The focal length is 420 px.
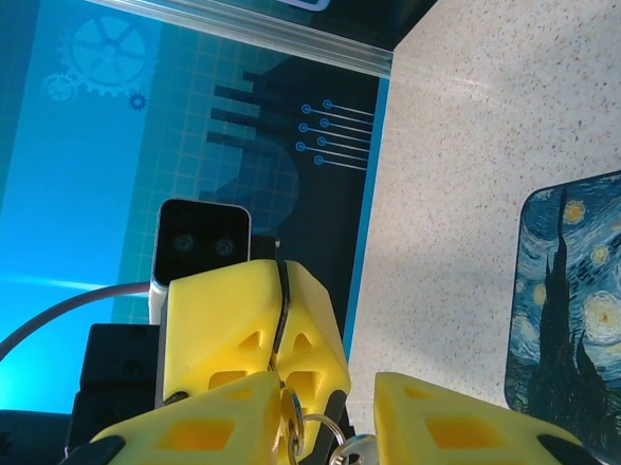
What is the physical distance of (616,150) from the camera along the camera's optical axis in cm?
27.1

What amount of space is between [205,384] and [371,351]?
54.7 centimetres

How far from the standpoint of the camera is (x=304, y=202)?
30.75 inches

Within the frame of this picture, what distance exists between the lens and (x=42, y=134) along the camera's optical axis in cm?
68.9

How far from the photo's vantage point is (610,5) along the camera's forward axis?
0.295 meters

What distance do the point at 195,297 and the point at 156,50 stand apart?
2.437ft

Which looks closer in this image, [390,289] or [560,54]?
[560,54]

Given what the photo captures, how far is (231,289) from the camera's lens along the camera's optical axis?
10.6cm

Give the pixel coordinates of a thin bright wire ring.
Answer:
[318, 436]

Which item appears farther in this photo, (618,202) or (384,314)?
(384,314)

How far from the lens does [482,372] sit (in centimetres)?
36.5

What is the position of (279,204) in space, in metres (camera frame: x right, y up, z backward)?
(-0.056, 0.052, -0.771)

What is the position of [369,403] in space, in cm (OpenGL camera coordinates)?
(8.6, -24.9, -59.5)

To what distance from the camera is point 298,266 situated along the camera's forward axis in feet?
0.353

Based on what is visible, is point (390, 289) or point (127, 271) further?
point (127, 271)

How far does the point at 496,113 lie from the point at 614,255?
265 mm

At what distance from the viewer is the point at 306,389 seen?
11.3 centimetres

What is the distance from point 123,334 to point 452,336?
34.7cm
